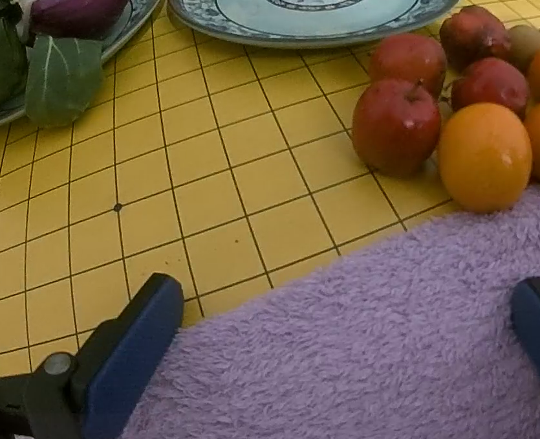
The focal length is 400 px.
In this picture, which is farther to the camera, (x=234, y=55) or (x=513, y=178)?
(x=234, y=55)

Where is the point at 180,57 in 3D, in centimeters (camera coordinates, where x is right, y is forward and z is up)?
(-5.0, 19.2, 8.2)

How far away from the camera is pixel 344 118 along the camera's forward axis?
154mm

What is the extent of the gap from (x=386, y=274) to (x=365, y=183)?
3.8 centimetres

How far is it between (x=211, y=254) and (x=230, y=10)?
14.4cm

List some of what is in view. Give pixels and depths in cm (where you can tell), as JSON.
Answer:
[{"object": "purple towel", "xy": [361, 403], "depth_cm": 9.5}, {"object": "empty blue-patterned plate", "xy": [207, 15]}, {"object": "cut purple onion", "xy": [81, 2], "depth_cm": 16.0}]

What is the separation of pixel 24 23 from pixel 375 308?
20.8cm

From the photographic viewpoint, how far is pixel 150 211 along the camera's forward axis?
144 millimetres

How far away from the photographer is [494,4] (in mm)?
189

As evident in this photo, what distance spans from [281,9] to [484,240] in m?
0.16

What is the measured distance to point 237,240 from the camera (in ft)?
0.44

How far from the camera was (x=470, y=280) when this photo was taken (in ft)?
0.35

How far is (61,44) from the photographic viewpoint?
0.16m

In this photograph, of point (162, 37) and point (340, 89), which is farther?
point (162, 37)

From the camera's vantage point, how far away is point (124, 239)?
0.14m

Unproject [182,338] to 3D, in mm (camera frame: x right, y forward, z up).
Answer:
(-27, 114, -36)

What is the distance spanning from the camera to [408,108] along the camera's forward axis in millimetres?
116

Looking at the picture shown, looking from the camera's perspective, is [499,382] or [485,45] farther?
[485,45]
